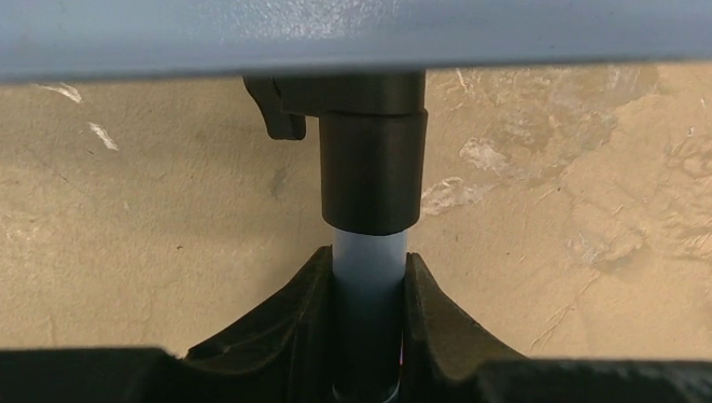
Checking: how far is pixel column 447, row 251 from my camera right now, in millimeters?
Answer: around 187 mm
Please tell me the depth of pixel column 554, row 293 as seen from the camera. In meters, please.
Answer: around 0.210 m
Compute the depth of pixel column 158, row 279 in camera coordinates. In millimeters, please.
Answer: around 164 mm
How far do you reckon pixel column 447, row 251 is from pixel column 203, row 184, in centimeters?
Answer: around 9.6 cm
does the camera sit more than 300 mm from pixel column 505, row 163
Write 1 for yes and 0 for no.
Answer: 0
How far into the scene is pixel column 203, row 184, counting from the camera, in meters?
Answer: around 0.155 m
